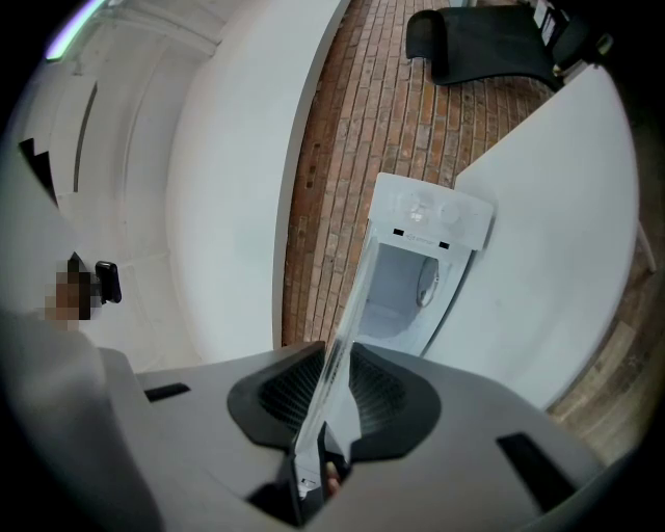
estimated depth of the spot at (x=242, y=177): 67.8 cm
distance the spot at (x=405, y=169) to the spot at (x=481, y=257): 47.1 cm
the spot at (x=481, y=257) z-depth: 27.5 cm
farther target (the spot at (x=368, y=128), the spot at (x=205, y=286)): The spot at (x=205, y=286)
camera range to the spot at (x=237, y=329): 103.4 cm
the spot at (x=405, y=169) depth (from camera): 56.1 cm
